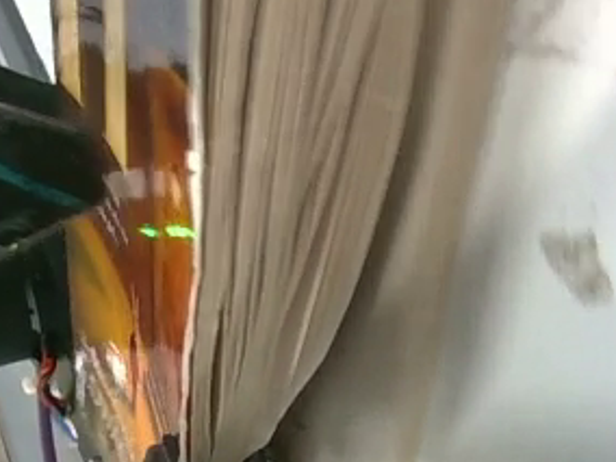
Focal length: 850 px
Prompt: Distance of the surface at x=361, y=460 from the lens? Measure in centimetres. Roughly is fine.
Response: 15 centimetres.

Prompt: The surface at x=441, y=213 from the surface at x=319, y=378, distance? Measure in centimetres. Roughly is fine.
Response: 5 centimetres.

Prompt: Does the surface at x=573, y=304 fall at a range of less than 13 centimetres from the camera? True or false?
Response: True.

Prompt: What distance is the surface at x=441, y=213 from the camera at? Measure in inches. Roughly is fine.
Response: 5 inches.

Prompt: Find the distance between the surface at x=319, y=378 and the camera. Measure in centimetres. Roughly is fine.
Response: 16 centimetres.

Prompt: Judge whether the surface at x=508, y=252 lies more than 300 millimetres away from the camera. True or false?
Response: False.

